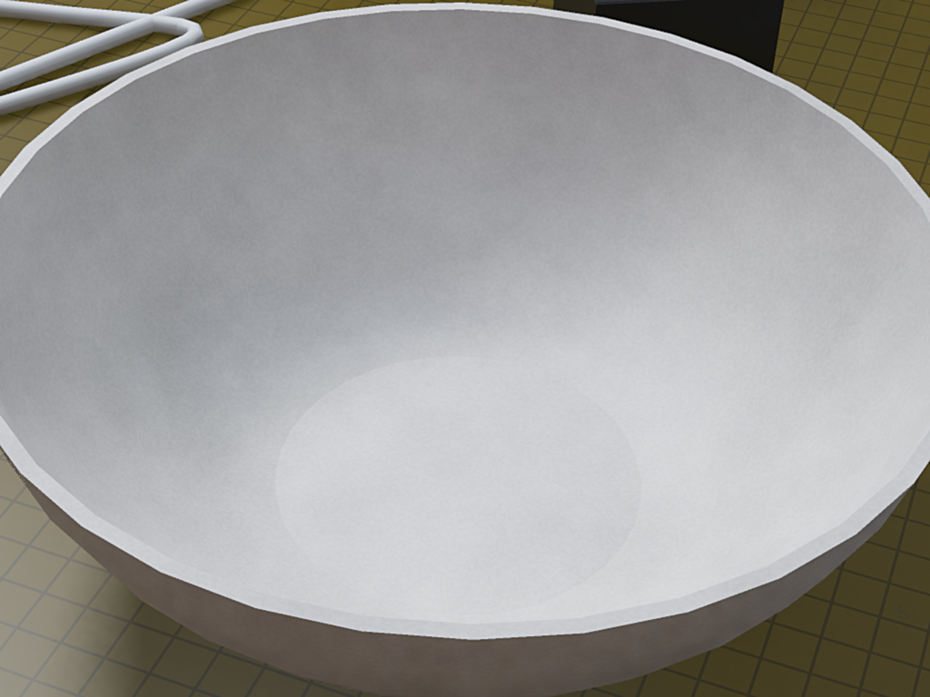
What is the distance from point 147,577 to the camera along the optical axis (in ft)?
0.896

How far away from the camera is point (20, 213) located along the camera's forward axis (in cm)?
34.7

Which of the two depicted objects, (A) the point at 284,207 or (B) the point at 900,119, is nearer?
(A) the point at 284,207

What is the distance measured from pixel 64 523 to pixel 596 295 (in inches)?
6.29

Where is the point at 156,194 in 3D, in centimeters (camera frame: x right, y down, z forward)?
(-6.9, -3.4, 38.3)

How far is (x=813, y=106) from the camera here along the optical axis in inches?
14.70

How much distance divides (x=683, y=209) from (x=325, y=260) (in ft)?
0.277

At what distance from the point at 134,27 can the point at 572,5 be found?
0.134m

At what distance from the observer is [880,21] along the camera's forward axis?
533mm

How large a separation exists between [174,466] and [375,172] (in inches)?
3.66

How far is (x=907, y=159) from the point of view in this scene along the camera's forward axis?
0.475 meters

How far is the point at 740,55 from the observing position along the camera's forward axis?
1.485 ft

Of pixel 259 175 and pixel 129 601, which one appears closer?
pixel 129 601

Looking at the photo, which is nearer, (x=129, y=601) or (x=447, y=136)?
(x=129, y=601)

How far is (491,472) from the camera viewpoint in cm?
37.1

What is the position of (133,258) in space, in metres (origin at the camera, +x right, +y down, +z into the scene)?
(-0.073, -0.020, 0.377)

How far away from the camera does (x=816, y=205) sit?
1.231 ft
